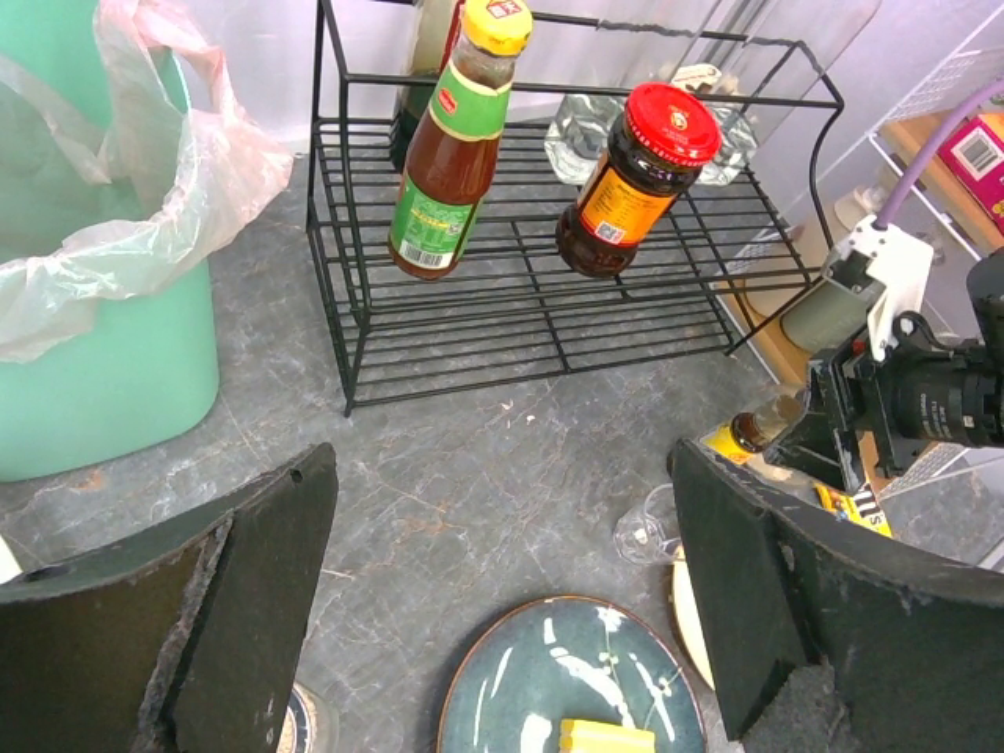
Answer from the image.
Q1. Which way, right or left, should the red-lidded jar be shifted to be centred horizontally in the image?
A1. left

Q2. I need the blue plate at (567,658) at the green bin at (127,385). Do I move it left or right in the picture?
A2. left

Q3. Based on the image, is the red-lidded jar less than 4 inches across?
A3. yes

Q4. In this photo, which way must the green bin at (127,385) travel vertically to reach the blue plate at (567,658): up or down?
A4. down

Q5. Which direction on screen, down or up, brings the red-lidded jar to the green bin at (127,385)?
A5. down

